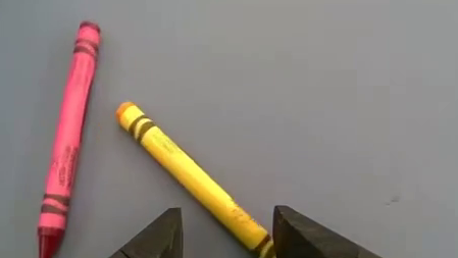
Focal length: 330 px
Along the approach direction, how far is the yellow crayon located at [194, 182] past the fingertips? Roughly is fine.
Ignoring sideways offset, the yellow crayon located at [194, 182] is ahead of the fingertips along the tool axis by 1 cm.
